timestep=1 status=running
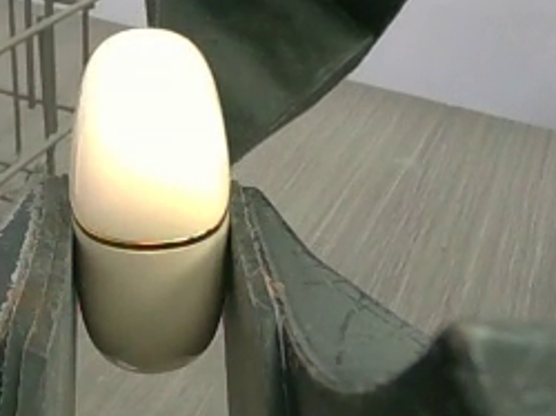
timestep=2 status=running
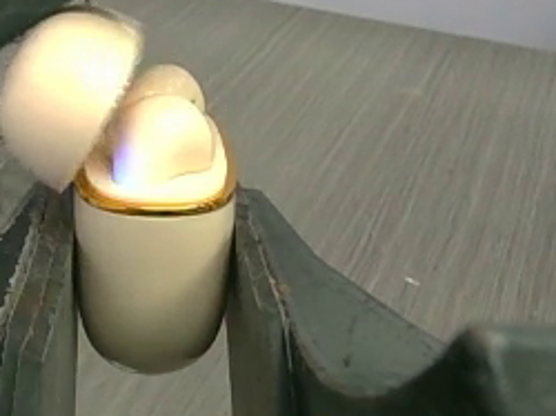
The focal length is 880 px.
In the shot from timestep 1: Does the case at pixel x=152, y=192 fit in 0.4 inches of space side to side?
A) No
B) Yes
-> A)
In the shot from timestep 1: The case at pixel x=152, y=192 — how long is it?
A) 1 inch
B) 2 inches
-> B)
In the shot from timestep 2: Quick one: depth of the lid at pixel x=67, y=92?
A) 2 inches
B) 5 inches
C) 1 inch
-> B)
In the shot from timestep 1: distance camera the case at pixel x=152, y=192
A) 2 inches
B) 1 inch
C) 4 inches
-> C)
